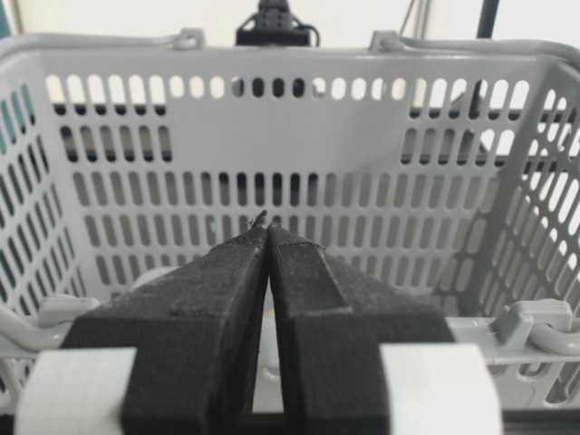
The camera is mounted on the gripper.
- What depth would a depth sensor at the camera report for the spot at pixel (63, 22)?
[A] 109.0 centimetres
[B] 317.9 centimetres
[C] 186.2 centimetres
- A
